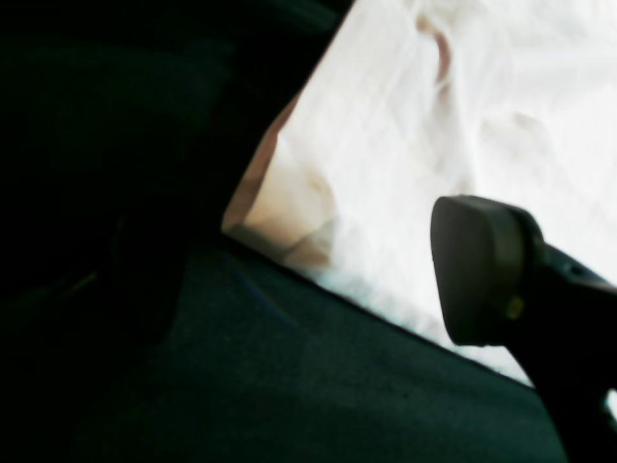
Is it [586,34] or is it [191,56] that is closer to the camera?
[191,56]

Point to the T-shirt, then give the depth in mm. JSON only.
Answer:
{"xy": [479, 114], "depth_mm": 175}

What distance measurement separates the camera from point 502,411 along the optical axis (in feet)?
0.60

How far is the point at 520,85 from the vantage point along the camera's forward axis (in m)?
0.20

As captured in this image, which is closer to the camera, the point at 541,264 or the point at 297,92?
the point at 541,264

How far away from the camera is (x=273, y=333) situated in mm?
127

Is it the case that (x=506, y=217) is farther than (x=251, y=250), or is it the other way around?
(x=251, y=250)

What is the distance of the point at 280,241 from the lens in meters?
0.12

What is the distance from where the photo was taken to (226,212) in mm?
119

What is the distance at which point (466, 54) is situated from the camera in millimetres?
170

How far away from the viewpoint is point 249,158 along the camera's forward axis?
124 millimetres

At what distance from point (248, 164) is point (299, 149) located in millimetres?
18

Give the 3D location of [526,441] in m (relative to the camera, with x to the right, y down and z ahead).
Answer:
(0.120, 0.116, 0.189)

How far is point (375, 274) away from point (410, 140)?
0.06 metres

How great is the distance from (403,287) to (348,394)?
0.158ft

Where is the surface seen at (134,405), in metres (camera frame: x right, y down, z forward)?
(-0.052, 0.052, 0.107)

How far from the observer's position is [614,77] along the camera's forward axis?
272mm

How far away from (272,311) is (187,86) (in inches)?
3.20
